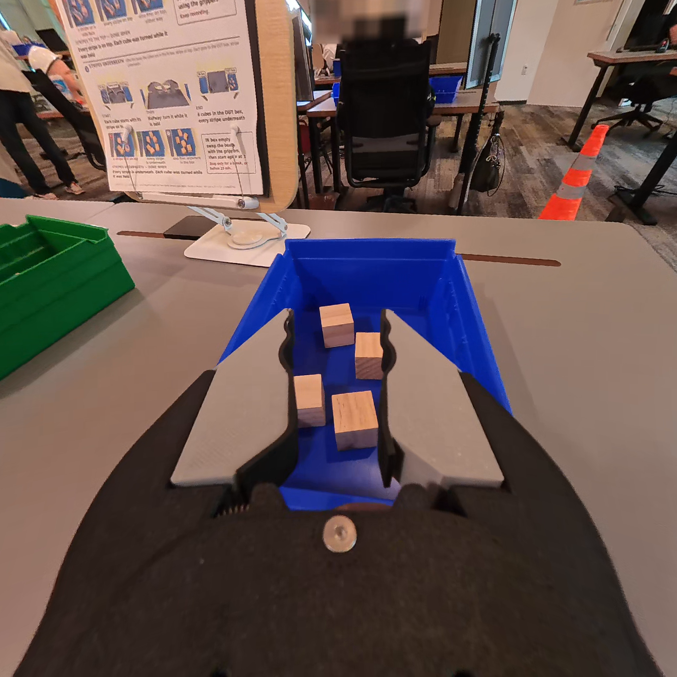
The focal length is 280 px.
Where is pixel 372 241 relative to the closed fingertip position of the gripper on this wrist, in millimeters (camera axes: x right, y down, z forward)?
(43, -107, 202)

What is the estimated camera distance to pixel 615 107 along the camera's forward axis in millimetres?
4374

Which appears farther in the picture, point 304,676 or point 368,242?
point 368,242

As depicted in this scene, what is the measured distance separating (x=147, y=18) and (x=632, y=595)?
729mm

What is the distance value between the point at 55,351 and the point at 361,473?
45.5 cm

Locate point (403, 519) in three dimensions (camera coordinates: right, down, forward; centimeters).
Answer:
(1.2, 3.3, 5.2)

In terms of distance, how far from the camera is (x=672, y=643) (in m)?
0.178

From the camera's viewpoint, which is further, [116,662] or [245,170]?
[245,170]

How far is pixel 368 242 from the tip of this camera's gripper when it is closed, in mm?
232

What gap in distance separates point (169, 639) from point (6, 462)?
41.4 centimetres

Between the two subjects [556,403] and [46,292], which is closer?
[556,403]

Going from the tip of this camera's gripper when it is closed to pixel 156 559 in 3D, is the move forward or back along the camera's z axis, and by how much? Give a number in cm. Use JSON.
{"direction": "back", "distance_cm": 10.6}

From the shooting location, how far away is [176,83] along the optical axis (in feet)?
1.216

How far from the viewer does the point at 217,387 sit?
86 millimetres

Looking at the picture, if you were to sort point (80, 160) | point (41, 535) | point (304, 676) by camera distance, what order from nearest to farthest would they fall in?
point (304, 676) → point (41, 535) → point (80, 160)

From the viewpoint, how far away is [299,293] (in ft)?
1.325

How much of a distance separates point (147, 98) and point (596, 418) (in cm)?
67.2

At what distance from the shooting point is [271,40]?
318mm

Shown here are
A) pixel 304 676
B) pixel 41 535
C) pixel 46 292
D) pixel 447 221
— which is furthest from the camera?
pixel 447 221

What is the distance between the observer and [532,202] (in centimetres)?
237.2

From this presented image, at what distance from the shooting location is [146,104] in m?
0.396

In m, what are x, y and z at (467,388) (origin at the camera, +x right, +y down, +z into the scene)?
(0.040, 0.015, 0.087)

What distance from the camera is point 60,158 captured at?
311.4cm

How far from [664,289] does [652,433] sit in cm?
27.0

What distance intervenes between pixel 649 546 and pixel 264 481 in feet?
1.026

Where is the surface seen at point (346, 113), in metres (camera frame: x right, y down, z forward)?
(0.044, -1.299, 1.639)

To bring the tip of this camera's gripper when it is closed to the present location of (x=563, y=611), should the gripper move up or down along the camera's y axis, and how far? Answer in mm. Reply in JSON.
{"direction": "down", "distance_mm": 54}
